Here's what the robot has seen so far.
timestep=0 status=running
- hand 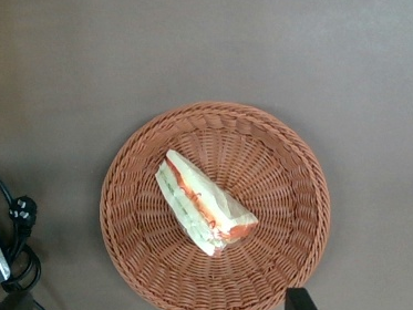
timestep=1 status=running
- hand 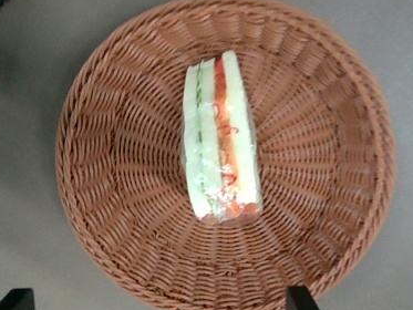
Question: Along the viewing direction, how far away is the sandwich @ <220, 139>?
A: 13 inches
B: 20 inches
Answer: A

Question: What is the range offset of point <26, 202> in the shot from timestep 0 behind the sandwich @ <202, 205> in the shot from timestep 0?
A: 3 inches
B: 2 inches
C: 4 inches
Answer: C

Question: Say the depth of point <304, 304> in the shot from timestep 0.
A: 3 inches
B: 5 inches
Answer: B

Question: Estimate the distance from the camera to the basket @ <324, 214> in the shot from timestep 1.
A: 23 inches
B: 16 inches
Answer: B

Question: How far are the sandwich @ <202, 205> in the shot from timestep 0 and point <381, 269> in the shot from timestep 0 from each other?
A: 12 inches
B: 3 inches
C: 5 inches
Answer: A

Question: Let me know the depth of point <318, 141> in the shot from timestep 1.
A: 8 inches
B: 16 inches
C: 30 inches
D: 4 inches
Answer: B

